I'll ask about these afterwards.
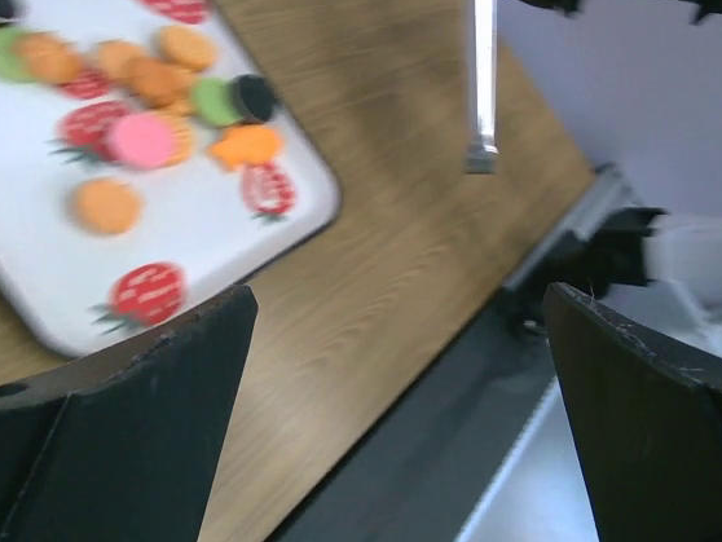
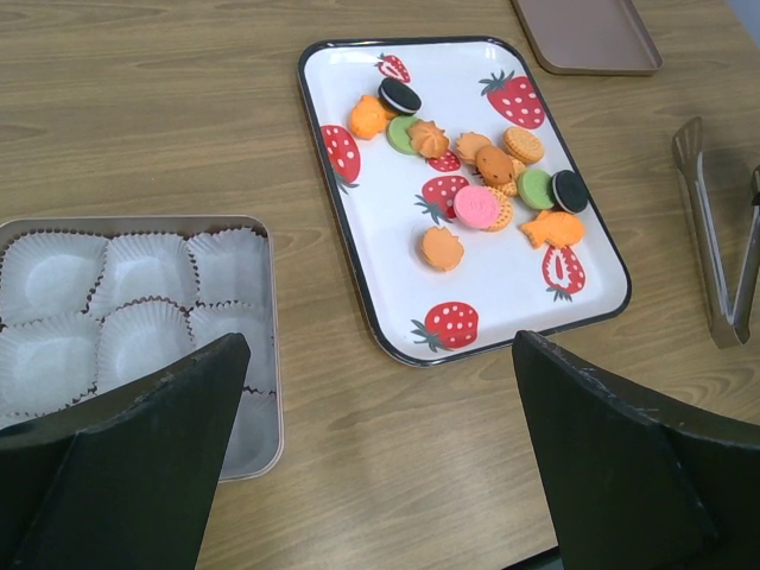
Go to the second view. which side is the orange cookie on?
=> right
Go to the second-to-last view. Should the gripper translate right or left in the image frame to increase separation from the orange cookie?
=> right
